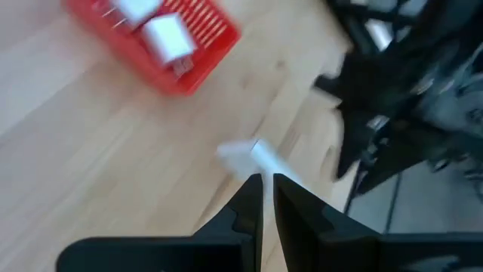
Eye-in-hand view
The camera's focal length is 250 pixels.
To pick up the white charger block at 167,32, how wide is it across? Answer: Somewhere near 1.8 inches.
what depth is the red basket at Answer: It's 11.3 inches away.
